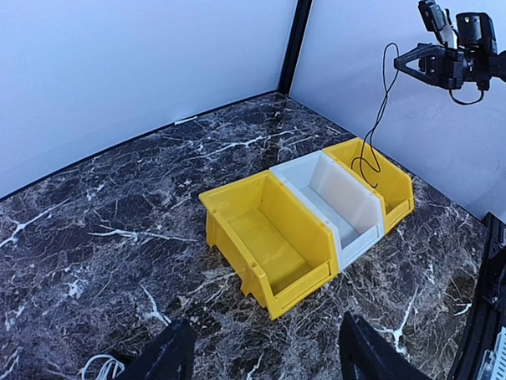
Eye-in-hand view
Input: From the tips of the fingers, how far is it to the yellow bin at (273, 242)?
Output: ~34.0 centimetres
Input: Which way must you shift to be aligned with the white bin at (331, 193): left or right?
Output: right
Input: how far in front of the tool tip is the white bin at (331, 193), along the approach
Output: ~38.3 centimetres
